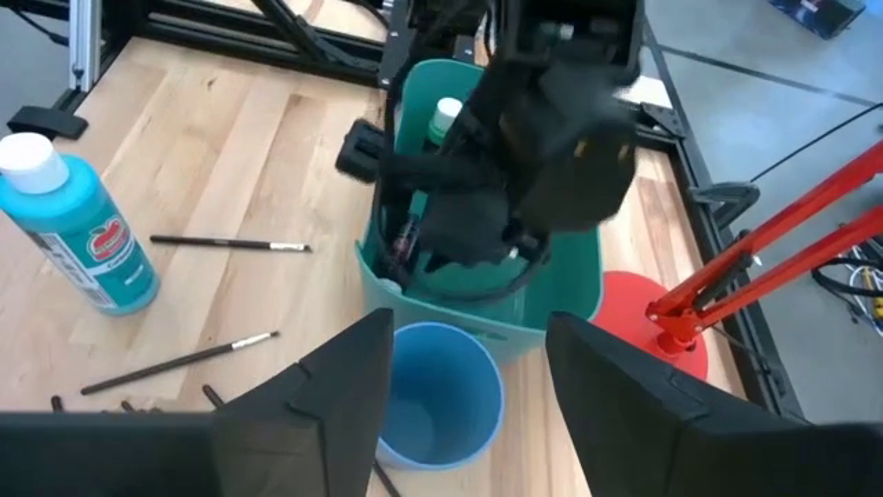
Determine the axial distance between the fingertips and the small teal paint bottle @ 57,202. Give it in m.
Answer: 0.155
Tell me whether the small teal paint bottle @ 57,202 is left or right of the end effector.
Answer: left
